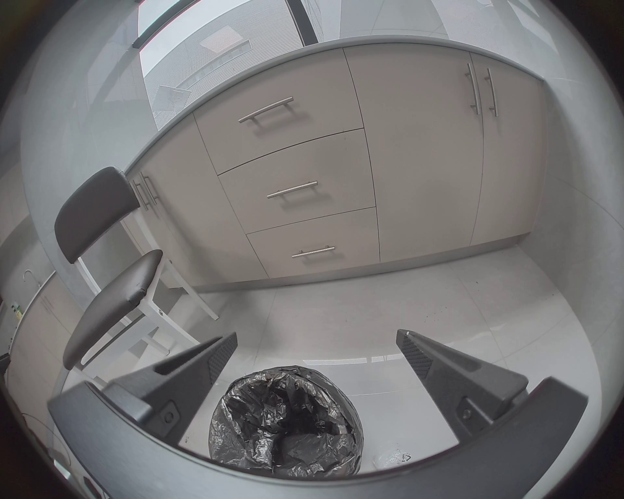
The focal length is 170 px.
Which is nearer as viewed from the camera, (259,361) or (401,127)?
(401,127)

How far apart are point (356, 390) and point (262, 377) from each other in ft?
0.957

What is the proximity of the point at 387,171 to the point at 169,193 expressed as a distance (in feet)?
2.490

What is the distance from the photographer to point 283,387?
0.234 meters

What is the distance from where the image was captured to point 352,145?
38.7 cm

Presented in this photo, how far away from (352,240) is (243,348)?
1.887ft

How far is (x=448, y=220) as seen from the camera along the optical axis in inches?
18.35

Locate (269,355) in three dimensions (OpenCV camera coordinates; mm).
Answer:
(-147, 373, 522)

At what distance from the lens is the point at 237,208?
0.528 meters

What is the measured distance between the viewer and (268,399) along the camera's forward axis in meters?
0.235

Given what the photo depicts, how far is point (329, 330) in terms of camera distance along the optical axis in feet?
1.811

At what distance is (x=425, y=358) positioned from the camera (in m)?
0.060

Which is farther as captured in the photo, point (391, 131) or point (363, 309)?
point (363, 309)

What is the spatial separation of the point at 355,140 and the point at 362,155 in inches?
1.72

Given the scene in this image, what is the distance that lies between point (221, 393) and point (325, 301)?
0.521 metres

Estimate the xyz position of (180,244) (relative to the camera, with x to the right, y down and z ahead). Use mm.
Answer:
(-604, -22, 654)

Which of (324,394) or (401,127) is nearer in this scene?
(324,394)

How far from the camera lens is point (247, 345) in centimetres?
57.6

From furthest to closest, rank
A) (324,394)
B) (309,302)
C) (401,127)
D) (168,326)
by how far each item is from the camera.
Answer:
(309,302), (401,127), (168,326), (324,394)

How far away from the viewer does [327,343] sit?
514 millimetres

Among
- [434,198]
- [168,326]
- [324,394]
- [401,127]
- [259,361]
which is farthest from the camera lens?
[259,361]

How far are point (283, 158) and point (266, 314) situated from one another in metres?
0.605

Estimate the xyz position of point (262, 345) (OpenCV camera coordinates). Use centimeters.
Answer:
(-18.3, 35.9, 56.4)
